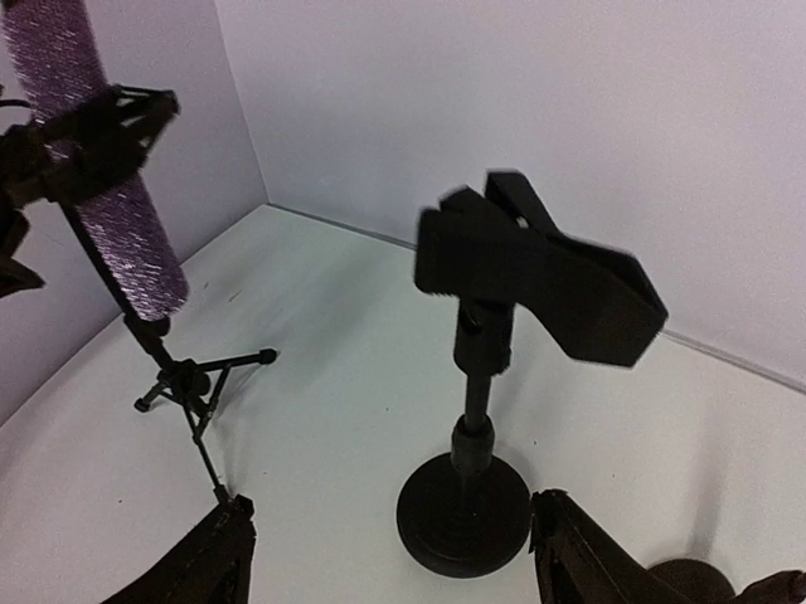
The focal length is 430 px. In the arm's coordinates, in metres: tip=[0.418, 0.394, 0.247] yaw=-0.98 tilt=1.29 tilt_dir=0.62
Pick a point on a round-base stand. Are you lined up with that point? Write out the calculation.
Round-base stand: pixel (466, 503)
Spot straight below the gripper: below the picture
Error right in the picture ≈ 0.031 m
Error up in the picture ≈ 0.083 m
Picture right, in the arm's axes = (cos(yaw), sin(yaw)) = (cos(-0.98), sin(-0.98)) = (0.557, -0.830)
Picture up, in the arm's axes = (-sin(yaw), cos(yaw)) = (0.830, 0.557)
Move = error right × picture right + error up × picture up = 0.031 × (0.557, -0.830) + 0.083 × (0.830, 0.557) = (0.086, 0.021) m
Target = tip + move = (0.418, 0.394) + (0.086, 0.021) = (0.504, 0.415) m
Distance to move = √(0.086² + 0.021²) = 0.089 m
Lined up (within 0.02 m)? 0.089 ≥ 0.02, so no
